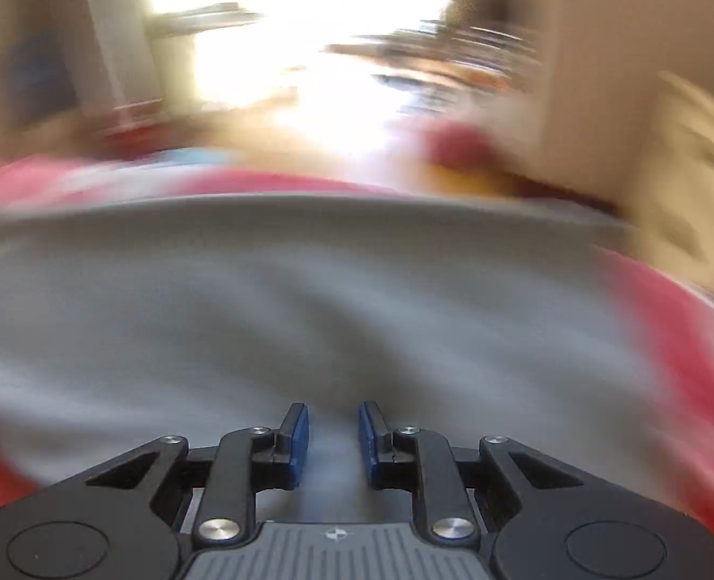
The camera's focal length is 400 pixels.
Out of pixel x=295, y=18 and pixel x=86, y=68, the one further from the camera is pixel x=295, y=18.
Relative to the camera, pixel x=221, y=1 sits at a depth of 6 feet.
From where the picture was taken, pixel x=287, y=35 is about 8 feet away.
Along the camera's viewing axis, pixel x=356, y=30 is 8 feet out.
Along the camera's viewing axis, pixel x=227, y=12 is 5 feet out.
